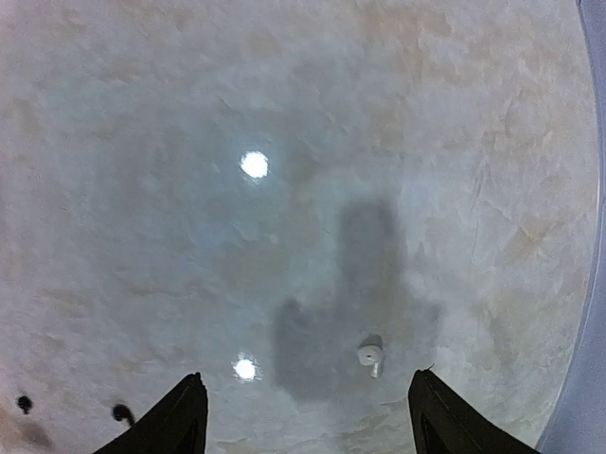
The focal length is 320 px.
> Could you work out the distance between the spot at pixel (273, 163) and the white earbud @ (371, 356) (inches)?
around 6.3in
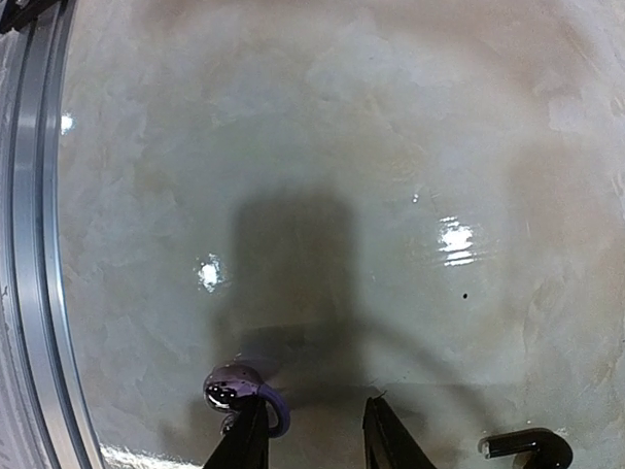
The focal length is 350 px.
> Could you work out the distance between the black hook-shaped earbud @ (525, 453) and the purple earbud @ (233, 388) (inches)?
around 3.9in
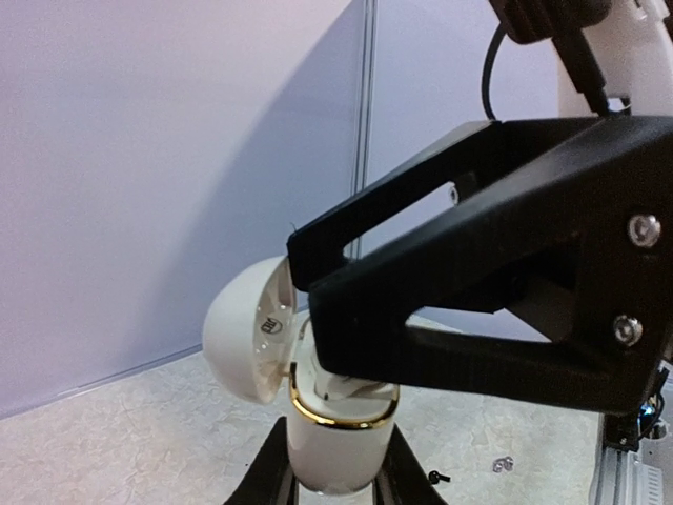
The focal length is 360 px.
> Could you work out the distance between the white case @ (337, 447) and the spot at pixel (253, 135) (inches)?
around 28.1in
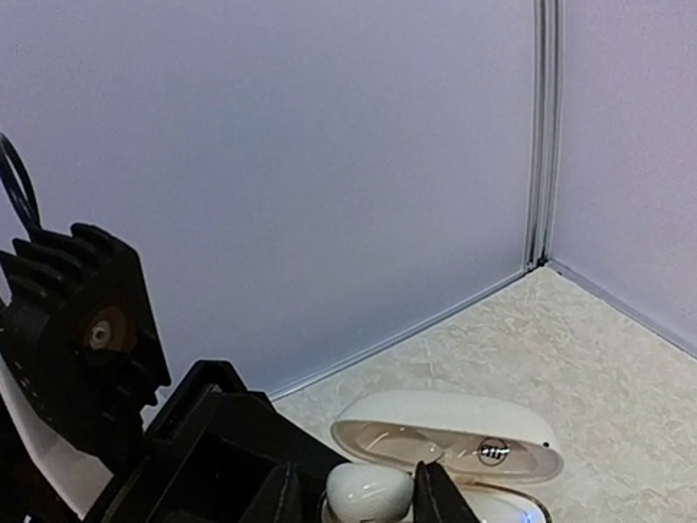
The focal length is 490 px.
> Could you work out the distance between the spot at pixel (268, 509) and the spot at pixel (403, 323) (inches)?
around 26.0in
